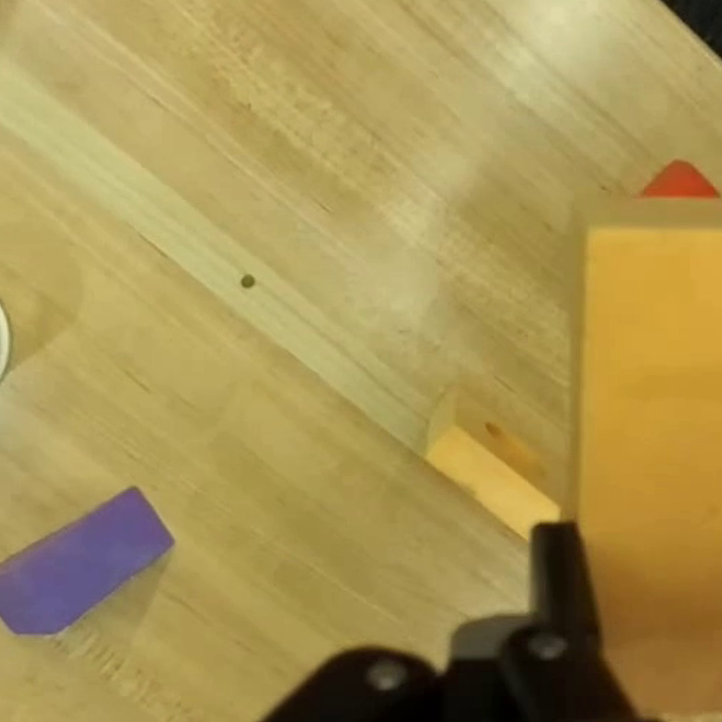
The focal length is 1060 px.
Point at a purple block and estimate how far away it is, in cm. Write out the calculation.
Location: (51, 582)
Edge pixels: (0, 615), (158, 519)
Apparent span = sqrt((158 - 0)**2 + (615 - 519)**2) = 185 px
Physical span ~ 9.5 cm
Distance from the camera = focal length * physical span / apparent span = 1060 * 9.5 / 185 = 54.4 cm
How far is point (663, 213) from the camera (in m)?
0.16
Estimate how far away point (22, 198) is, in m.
0.50
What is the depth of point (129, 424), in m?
0.54
